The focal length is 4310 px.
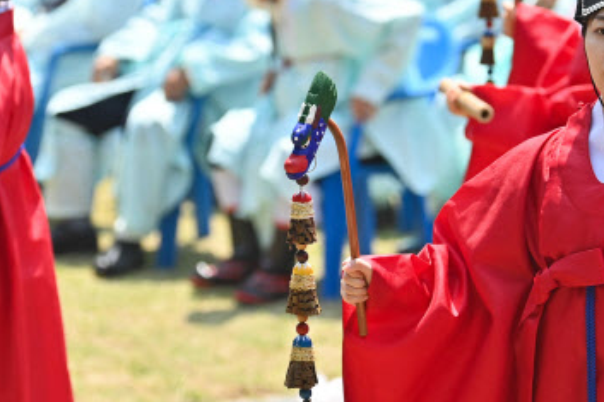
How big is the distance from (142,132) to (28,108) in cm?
804

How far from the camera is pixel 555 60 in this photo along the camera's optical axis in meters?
11.2

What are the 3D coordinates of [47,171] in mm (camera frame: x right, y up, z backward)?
(-1065, 122, -18008)

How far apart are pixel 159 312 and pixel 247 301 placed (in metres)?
0.40

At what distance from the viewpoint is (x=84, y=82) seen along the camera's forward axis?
1872 cm

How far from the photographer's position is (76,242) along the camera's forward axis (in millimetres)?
18216

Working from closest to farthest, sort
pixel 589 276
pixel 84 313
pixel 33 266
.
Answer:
pixel 589 276 < pixel 33 266 < pixel 84 313

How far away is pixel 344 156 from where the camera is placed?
770 centimetres

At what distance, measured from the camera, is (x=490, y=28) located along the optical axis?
11.4 meters

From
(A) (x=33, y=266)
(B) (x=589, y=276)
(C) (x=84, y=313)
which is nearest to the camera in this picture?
(B) (x=589, y=276)

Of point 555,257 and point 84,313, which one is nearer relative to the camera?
point 555,257

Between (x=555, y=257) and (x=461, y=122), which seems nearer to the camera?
(x=555, y=257)

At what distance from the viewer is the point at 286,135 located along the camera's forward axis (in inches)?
644

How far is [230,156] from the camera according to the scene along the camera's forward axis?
16861mm

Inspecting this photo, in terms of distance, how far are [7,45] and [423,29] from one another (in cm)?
822

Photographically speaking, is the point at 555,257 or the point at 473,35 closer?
the point at 555,257

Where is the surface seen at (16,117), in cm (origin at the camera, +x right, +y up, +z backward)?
(-62, 18, -932)

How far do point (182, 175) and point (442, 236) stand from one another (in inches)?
366

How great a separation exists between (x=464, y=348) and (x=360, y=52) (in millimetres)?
7984

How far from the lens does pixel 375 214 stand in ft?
64.3

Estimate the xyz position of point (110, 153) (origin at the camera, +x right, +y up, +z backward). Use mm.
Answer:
(-812, 203, -18270)

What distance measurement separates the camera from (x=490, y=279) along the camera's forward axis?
8143 mm

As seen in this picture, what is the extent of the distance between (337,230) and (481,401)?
8.45 meters
